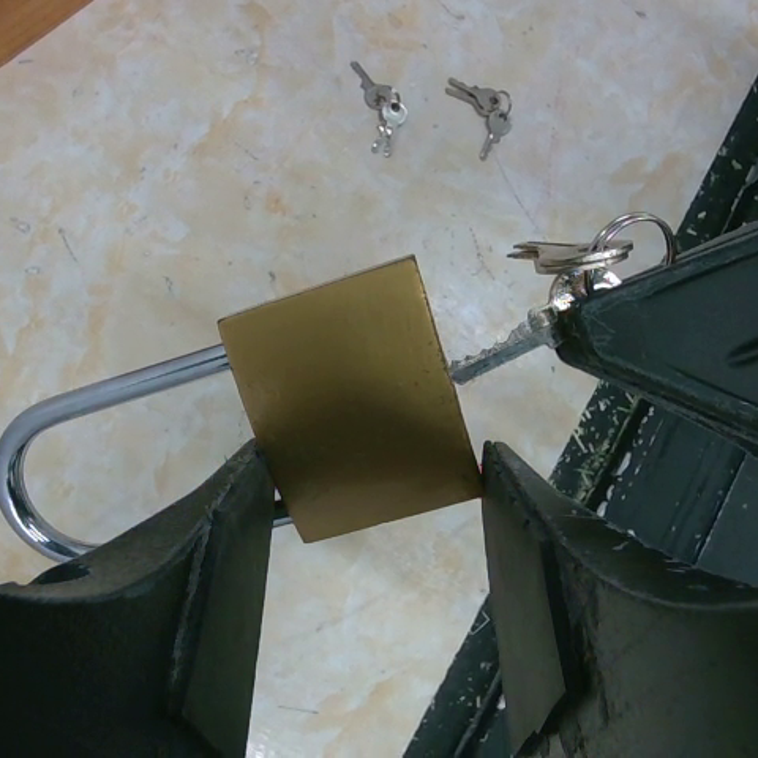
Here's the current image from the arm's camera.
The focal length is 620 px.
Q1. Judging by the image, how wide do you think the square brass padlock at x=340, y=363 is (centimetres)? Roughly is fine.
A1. 4

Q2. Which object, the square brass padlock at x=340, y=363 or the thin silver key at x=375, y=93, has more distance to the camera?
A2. thin silver key

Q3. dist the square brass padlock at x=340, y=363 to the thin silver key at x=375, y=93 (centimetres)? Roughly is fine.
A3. 27

